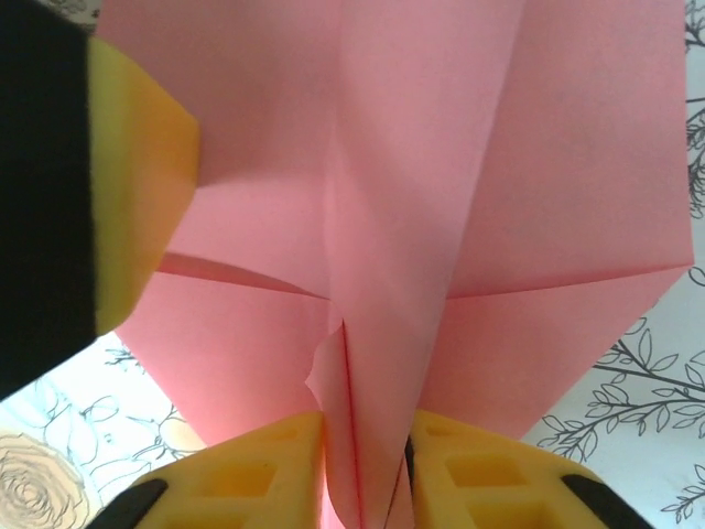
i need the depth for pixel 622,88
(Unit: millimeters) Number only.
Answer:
77
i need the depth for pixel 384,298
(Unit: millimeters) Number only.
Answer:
87
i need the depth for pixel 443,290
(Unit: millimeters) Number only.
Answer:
90
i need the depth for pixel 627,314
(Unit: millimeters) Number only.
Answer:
88
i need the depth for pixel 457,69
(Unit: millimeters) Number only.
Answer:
78
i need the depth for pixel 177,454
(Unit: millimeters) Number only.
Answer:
111
